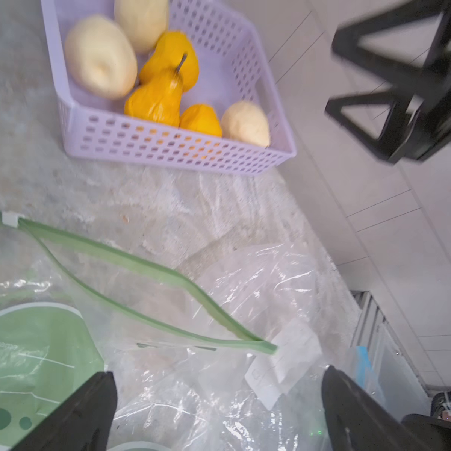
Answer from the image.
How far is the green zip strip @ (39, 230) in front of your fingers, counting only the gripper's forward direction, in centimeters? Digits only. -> 14.7
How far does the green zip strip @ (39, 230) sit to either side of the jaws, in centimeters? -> 16.8 to the left
